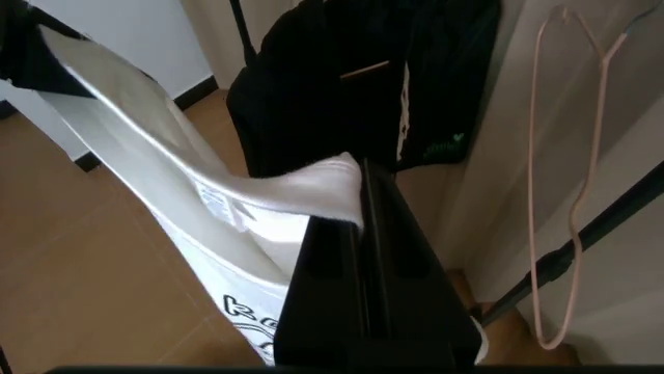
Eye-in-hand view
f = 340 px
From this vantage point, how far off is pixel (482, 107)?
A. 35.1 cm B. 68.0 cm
B
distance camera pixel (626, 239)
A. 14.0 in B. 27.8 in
B
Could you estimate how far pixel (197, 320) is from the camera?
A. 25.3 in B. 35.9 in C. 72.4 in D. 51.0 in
D
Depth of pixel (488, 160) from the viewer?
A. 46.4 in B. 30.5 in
B
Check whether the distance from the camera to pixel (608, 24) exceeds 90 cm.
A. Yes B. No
B
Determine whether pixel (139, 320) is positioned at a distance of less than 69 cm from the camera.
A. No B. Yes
A
